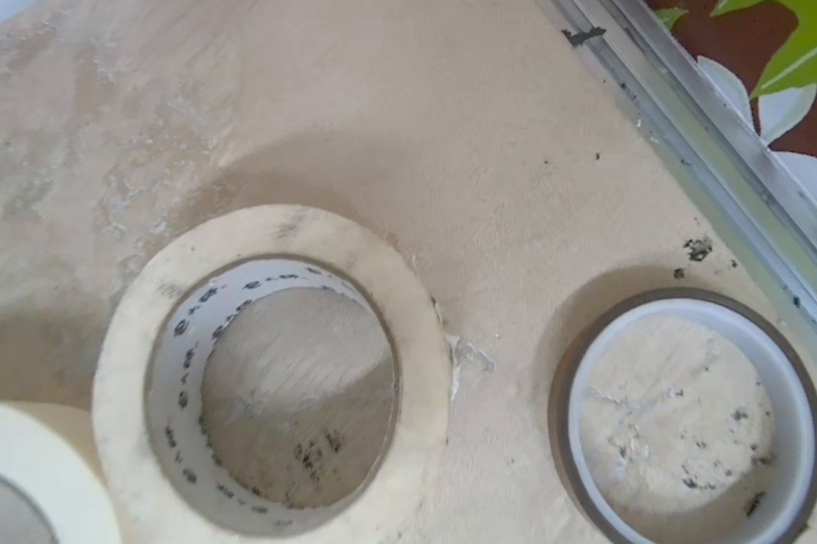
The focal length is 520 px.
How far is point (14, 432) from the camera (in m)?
0.160
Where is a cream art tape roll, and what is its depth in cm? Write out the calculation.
Location: (259, 251)
Endpoints: (93, 399), (449, 399)
Span in pixels = 449 - 93 = 356 px
Actual span ≈ 11.1 cm
Depth = focal length · actual span / span in pixels = 520 · 11.1 / 356 = 16.2 cm
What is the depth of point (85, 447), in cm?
16.3
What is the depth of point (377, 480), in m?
0.156
